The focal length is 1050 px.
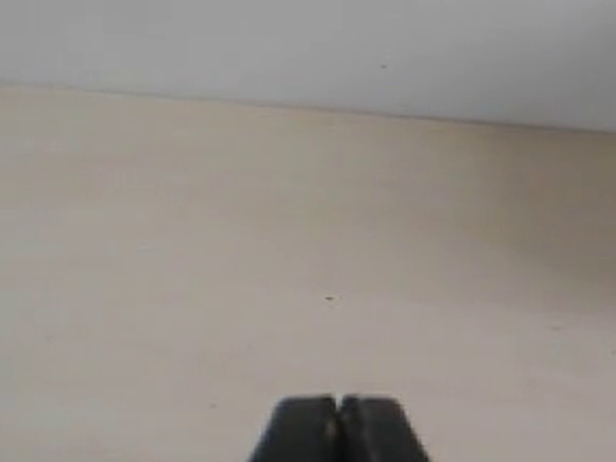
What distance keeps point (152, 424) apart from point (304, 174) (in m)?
0.234

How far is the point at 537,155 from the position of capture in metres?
0.662

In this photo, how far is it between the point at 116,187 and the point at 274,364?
0.187m

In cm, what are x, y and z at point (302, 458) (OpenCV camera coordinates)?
(0.0, 2.1, 10.0)

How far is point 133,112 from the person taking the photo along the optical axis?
69.0cm

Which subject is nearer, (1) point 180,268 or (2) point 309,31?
(1) point 180,268

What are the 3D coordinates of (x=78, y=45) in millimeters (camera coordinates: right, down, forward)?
(-152, -123, 699)

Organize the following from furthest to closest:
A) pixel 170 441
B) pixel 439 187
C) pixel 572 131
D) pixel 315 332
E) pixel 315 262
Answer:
pixel 572 131, pixel 439 187, pixel 315 262, pixel 315 332, pixel 170 441

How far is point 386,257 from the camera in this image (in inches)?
21.48

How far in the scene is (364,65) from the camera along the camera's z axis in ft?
2.251

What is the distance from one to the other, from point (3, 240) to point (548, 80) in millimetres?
355

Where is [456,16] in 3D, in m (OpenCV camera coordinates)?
(0.094, -0.137, 0.662)

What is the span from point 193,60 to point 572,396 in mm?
359

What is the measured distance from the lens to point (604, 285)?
53.2 centimetres

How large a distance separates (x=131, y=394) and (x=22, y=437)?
4.7 centimetres

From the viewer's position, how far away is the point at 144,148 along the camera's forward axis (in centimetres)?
64.4

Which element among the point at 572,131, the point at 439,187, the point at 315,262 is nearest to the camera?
the point at 315,262

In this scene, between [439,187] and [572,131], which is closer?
[439,187]

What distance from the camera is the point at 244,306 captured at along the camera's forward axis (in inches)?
19.77

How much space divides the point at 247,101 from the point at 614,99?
0.244 metres

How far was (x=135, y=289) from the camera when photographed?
1.676 feet

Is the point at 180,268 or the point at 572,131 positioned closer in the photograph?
the point at 180,268

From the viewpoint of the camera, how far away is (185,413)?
1.424 feet
